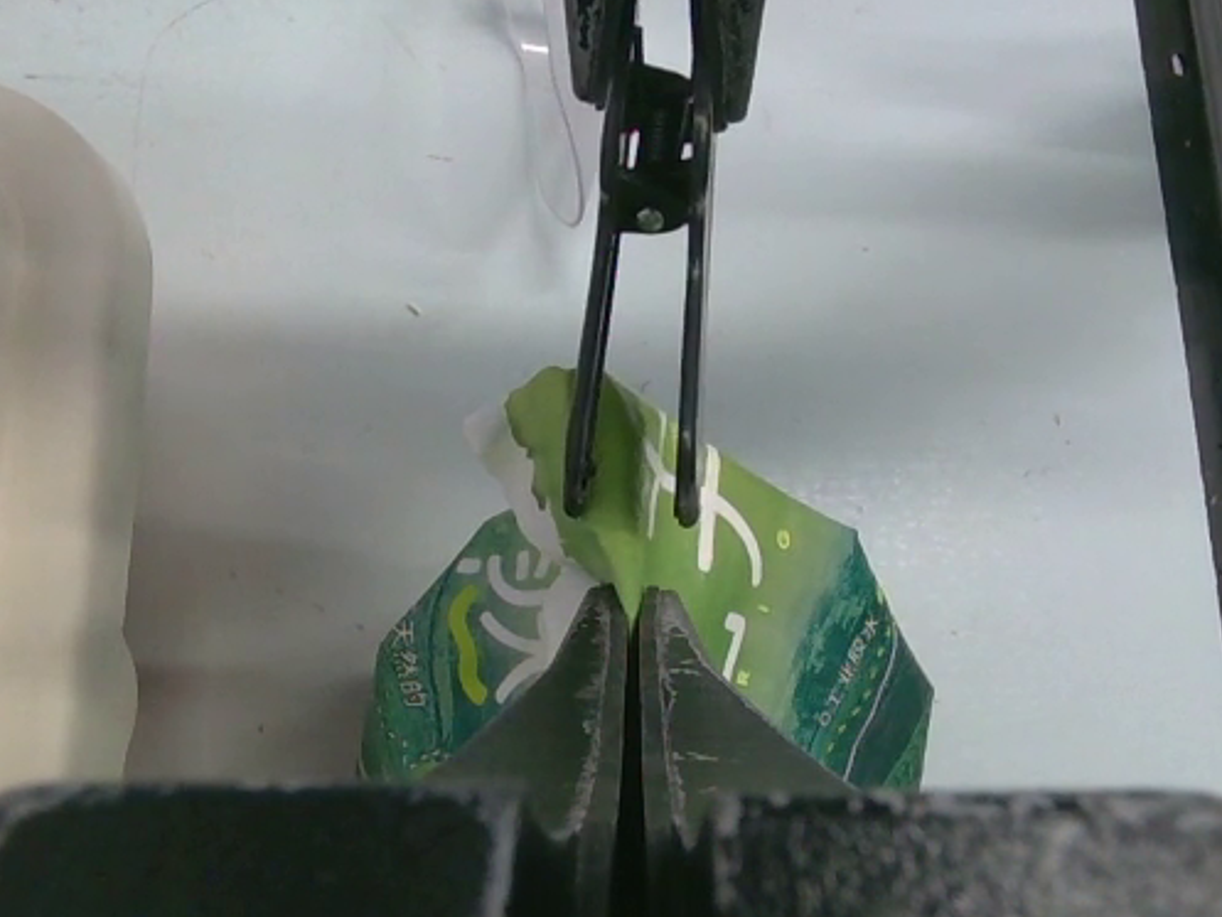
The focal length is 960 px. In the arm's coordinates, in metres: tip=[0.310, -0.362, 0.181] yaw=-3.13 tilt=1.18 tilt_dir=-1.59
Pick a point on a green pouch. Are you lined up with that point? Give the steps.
Green pouch: pixel (773, 578)
Where the gripper would land if lowered straight down: (635, 588)
Error right in the image ≈ 0.029 m
Error up in the image ≈ 0.009 m
Image right, in the arm's axes = (cos(yaw), sin(yaw)) = (cos(-3.13), sin(-3.13)) = (-1.000, -0.012)
Image up, in the arm's axes = (-sin(yaw), cos(yaw)) = (0.012, -1.000)
Move = error right · image right + error up · image up = 0.029 · (-1.000, -0.012) + 0.009 · (0.012, -1.000) = (-0.029, -0.009) m
Goal = tip + move = (0.310, -0.362) + (-0.029, -0.009) = (0.281, -0.371) m
Distance to move = √((-0.029)² + (-0.009)²) = 0.030 m
Lined up (within 0.02 m)? 0.030 ≥ 0.02, so no
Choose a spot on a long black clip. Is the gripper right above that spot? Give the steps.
Long black clip: pixel (665, 116)
Where the gripper would land if lowered straight down: (635, 588)
Error right in the image ≈ 0.003 m
Error up in the image ≈ 0.065 m
Image right, in the arm's axes = (cos(yaw), sin(yaw)) = (cos(-3.13), sin(-3.13)) = (-1.000, -0.012)
Image up, in the arm's axes = (-sin(yaw), cos(yaw)) = (0.012, -1.000)
Move = error right · image right + error up · image up = 0.003 · (-1.000, -0.012) + 0.065 · (0.012, -1.000) = (-0.002, -0.065) m
Goal = tip + move = (0.310, -0.362) + (-0.002, -0.065) = (0.308, -0.427) m
Distance to move = √((-0.002)² + (-0.065)²) = 0.065 m
Lined up (within 0.02 m)? 0.065 ≥ 0.02, so no
